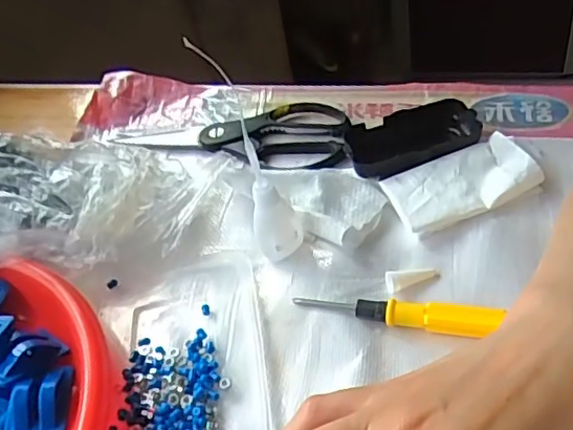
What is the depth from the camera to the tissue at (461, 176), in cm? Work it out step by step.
Edges: (396, 213), (530, 156)
Actual size across the view ≈ 11.3 cm
Apparent size = √((530 − 396)² + (213 − 156)²) = 146 px
Focal length ≈ 610 px
Distance = focal length × actual size ÷ apparent size = 610 × 11.3 ÷ 146 = 47.2 cm
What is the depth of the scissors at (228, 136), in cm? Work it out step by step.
Edges: (110, 140), (342, 140)
Actual size across the view ≈ 20.9 cm
Apparent size = 342 − 110 = 232 px
Distance = focal length × actual size ÷ apparent size = 610 × 20.9 ÷ 232 = 55.0 cm
